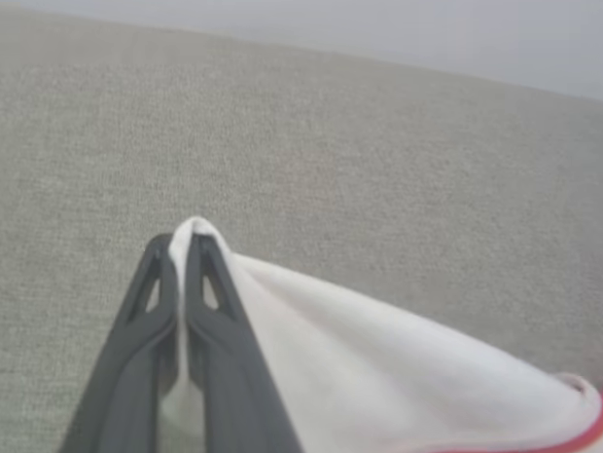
Measured from the camera, the surface at (79, 52) is 30.1 centimeters away.
Measured from the camera, the surface at (98, 117) is 25.5 centimeters away.
Measured from the camera, the surface at (295, 81) is 34.9 centimeters away.
Measured from the camera, the surface at (159, 70) is 30.9 centimeters away.
